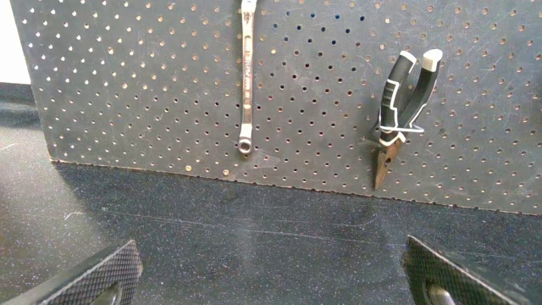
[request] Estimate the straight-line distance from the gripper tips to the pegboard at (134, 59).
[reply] 0.318 m
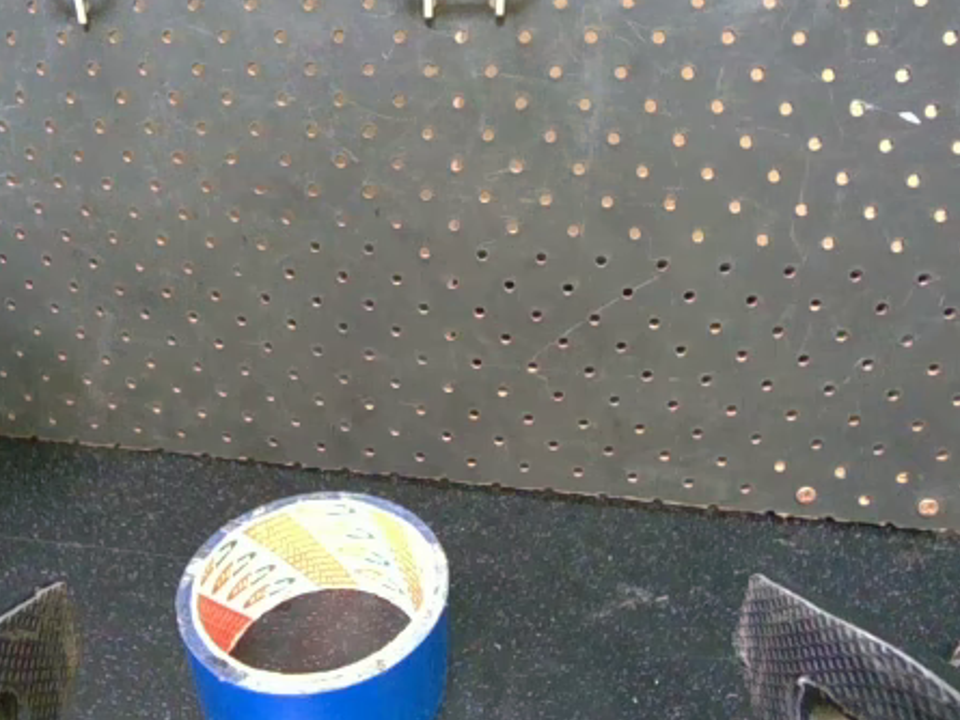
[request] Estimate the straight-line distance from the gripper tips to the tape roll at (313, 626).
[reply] 0.201 m
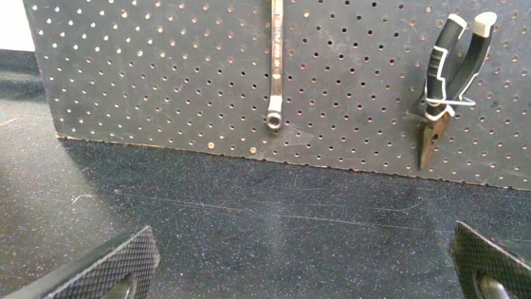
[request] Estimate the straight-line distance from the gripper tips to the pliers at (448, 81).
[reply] 0.263 m
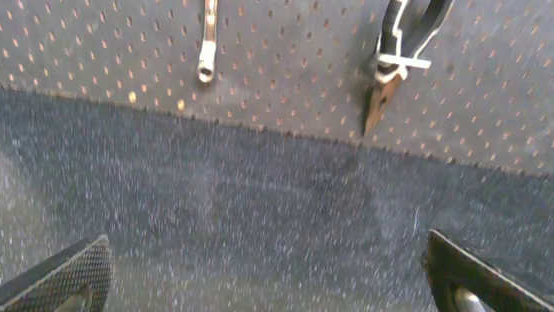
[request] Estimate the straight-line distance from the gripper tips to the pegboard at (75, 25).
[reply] 0.314 m
